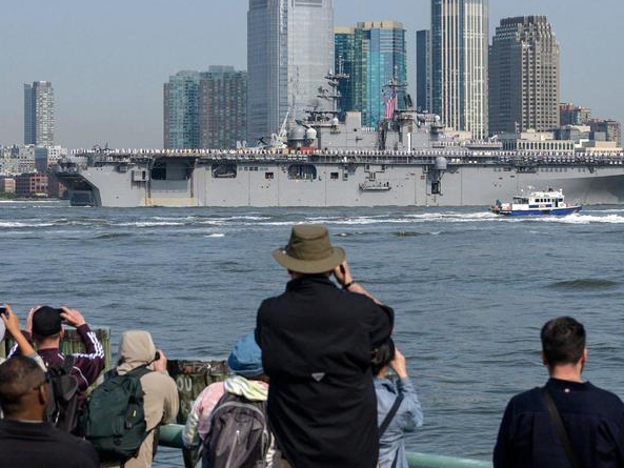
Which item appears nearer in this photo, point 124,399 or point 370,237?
point 124,399

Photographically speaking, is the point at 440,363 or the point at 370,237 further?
the point at 370,237

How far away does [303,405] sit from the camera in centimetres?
474

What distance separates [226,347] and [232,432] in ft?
65.6

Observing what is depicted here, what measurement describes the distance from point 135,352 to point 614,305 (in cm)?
2995

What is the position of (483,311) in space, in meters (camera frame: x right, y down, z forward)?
(3.99, 1.82, 32.99)

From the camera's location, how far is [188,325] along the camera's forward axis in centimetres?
2913

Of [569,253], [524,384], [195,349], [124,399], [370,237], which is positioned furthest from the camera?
[370,237]

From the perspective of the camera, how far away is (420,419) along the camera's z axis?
209 inches

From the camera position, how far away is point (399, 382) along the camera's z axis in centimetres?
532

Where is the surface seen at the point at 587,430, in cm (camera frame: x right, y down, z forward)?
(90, 65, 467)

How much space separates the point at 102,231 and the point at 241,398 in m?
68.1

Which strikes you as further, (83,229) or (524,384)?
(83,229)

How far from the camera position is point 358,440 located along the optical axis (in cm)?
478

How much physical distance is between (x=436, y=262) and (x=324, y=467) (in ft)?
148

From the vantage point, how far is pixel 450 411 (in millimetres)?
18109

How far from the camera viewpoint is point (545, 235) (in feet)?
227

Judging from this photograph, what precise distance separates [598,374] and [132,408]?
17.2 metres

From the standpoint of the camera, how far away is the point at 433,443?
1564cm

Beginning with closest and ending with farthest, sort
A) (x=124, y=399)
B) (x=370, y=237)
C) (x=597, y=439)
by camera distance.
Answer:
1. (x=597, y=439)
2. (x=124, y=399)
3. (x=370, y=237)

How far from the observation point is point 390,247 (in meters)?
57.5

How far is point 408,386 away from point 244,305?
28316 millimetres

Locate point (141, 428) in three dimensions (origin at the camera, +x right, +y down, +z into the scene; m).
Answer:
(-0.69, 0.79, 5.68)
